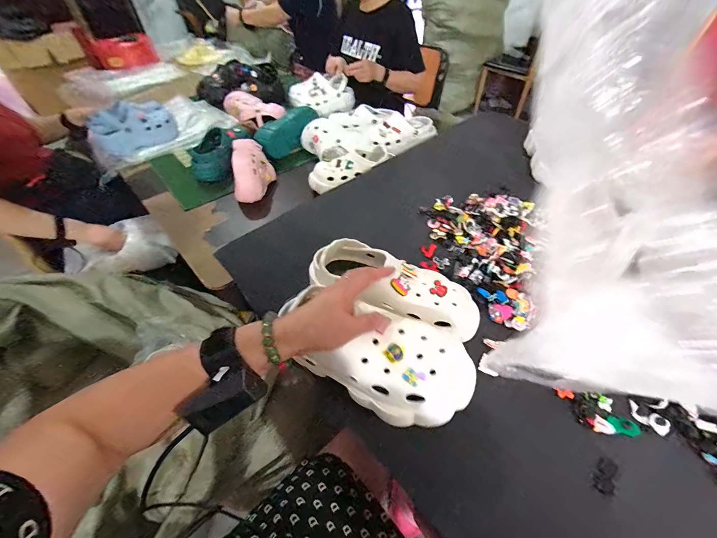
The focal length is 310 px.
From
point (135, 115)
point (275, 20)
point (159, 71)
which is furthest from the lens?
point (275, 20)

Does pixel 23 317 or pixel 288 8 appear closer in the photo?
pixel 23 317

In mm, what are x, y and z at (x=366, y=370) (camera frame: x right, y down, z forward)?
(9, 122, 365)

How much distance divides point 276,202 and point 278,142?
0.278 m

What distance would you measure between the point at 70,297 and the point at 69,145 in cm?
84.7

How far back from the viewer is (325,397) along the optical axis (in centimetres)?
69.6

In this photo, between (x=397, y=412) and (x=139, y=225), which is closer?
(x=397, y=412)

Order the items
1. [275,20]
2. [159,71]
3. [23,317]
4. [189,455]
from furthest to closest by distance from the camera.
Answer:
[275,20] > [159,71] > [23,317] > [189,455]

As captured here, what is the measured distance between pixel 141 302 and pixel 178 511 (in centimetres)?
49.1

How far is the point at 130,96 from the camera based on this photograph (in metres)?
1.355

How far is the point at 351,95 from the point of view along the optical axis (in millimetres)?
1262

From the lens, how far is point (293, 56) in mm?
1741

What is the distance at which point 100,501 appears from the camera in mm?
422

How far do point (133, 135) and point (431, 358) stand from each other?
3.800ft

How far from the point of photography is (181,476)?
50.9 centimetres

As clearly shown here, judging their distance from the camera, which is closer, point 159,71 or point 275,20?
point 159,71

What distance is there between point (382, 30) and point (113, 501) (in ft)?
5.175

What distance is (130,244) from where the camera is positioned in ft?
3.201

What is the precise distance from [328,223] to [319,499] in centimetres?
58.8

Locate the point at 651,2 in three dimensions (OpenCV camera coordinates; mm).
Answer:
(595, -542, 620)

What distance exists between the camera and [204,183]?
0.968 metres

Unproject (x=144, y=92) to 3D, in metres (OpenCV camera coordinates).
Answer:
(-0.965, -0.796, 1.374)

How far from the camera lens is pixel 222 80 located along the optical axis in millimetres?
1349
